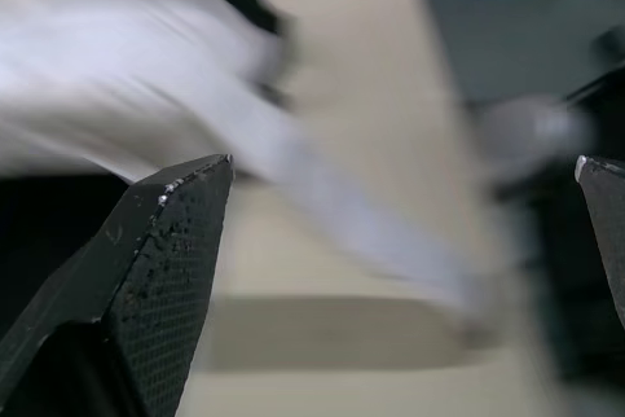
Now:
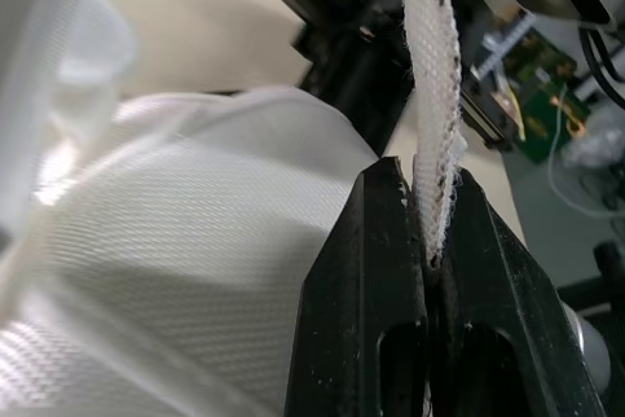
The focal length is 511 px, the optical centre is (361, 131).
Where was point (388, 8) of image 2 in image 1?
out of view
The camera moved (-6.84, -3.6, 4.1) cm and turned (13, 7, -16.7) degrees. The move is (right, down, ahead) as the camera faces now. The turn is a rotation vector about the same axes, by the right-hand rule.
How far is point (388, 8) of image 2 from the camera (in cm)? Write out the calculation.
Same point in image 1: out of view, so can't triangulate
Estimated depth: about 14.7 cm
